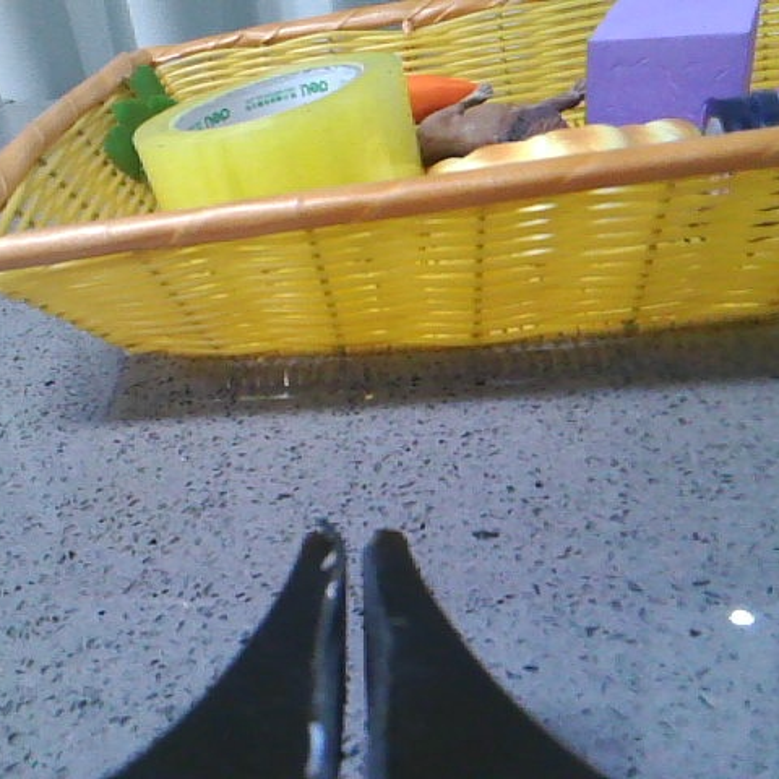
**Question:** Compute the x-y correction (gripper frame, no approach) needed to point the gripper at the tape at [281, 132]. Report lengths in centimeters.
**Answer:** Left by 2.0 centimeters / up by 5.2 centimeters

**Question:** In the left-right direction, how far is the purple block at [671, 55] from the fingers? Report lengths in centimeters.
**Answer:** Right by 13.4 centimeters

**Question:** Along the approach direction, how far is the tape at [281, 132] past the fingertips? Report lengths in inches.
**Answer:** Roughly 7.6 inches

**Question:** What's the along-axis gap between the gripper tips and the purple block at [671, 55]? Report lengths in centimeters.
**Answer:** Roughly 24.5 centimeters

